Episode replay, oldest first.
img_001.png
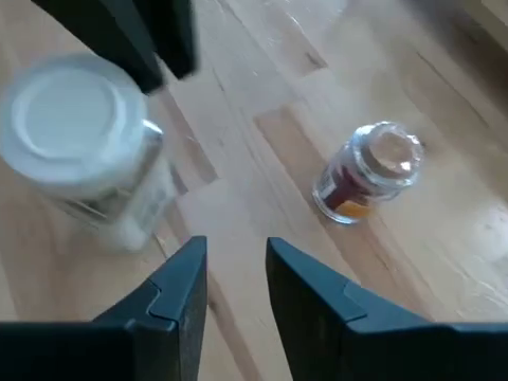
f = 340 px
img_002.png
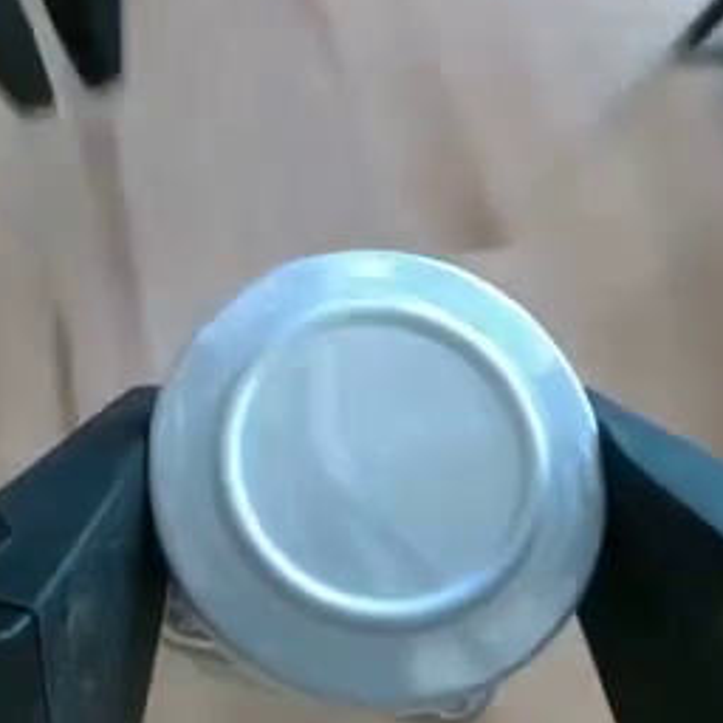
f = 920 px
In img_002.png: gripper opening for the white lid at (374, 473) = 0.042 m
